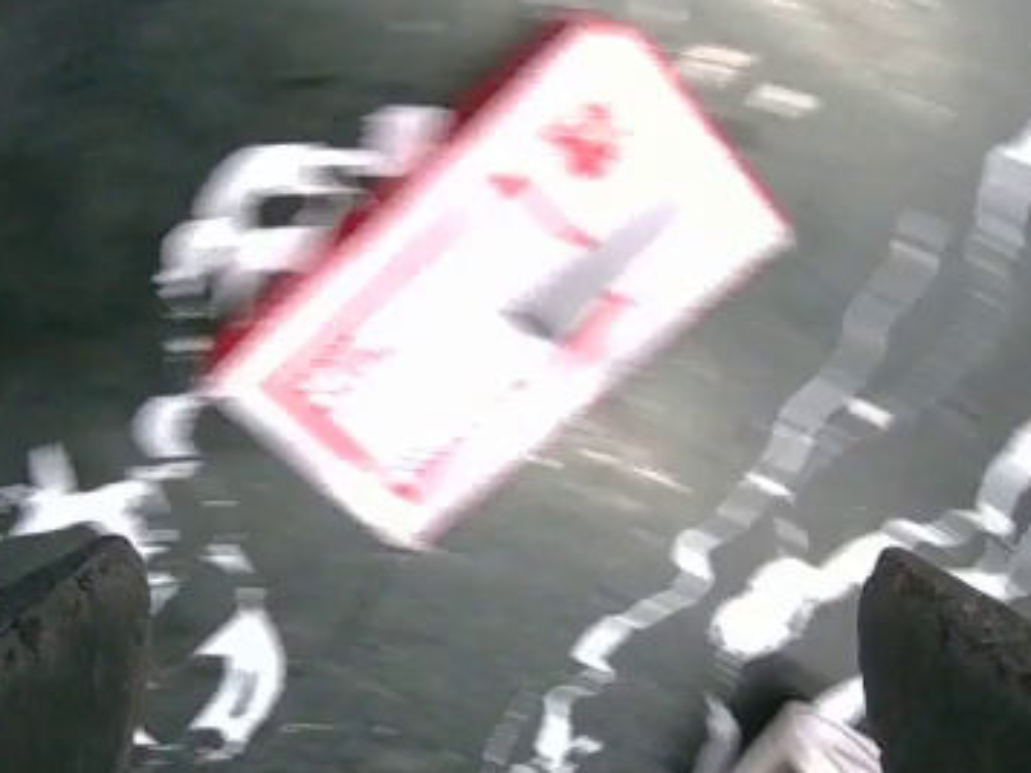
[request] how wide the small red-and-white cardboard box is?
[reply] The physical width of the small red-and-white cardboard box comes out to 0.040 m.
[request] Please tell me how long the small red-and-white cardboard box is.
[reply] The object referred to as the small red-and-white cardboard box is roughly 0.071 m long.
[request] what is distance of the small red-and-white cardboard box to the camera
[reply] Along the camera's viewing axis, the small red-and-white cardboard box is 0.163 m out.
